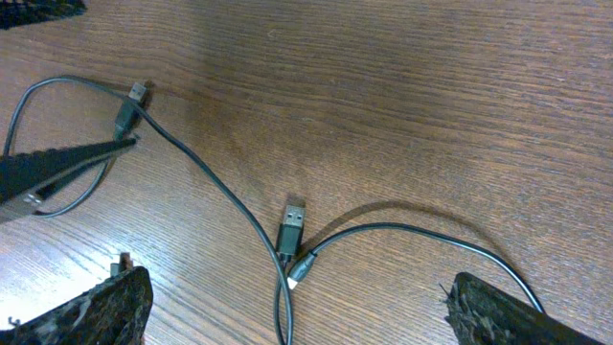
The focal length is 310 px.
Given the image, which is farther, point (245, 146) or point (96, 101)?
point (96, 101)

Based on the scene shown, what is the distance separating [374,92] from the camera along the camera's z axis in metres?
0.187

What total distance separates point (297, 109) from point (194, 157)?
8.5 centimetres

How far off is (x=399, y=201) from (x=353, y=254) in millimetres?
41

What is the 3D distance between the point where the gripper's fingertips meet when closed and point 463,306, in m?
0.046

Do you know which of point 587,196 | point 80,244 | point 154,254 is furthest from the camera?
point 80,244

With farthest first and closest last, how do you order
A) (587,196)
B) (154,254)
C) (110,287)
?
1. (154,254)
2. (587,196)
3. (110,287)

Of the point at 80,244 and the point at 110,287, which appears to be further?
the point at 80,244

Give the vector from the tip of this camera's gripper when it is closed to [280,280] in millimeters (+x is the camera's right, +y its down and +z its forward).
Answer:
(-15, 33, 99)

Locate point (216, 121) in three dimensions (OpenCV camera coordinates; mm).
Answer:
(-63, -37, 226)

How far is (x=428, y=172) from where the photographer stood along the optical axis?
0.566 feet

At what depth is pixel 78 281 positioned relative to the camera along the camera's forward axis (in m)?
0.262

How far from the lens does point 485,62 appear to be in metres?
0.167

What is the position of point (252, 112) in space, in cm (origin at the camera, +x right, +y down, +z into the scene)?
(-3.6, -4.1, 21.6)

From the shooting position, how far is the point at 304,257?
0.619 ft

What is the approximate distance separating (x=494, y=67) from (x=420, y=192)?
77 millimetres

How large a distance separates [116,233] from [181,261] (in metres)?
0.069

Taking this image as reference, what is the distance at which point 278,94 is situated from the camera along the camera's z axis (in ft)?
0.689

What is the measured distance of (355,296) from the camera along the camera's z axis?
18.1 centimetres

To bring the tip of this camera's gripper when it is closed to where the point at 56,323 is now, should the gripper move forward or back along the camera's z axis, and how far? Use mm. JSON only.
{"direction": "back", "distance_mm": 35}

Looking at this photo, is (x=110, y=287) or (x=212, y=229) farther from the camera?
(x=212, y=229)

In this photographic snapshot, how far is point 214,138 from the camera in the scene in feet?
0.738

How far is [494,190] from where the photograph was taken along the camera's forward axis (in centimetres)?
16.0

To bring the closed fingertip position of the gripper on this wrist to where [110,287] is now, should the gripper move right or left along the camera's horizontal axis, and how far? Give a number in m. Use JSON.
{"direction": "left", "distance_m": 0.047}

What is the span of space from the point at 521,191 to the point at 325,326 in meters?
0.131

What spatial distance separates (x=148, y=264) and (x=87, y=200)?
0.287 feet

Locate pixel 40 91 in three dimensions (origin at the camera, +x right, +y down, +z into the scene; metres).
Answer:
(-0.259, -0.079, 0.303)
